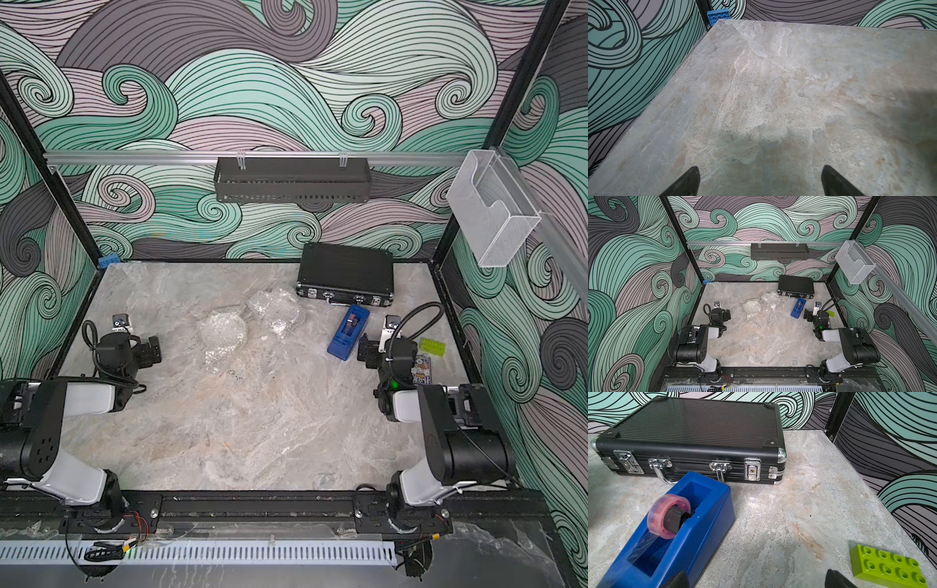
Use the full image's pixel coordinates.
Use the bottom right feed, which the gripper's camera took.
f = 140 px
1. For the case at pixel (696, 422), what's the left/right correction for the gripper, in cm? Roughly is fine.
Left by 11 centimetres.
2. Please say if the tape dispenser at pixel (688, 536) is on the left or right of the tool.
Left.
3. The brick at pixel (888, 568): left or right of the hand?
Right.
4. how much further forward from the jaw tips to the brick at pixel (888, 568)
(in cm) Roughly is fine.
About 5 centimetres.
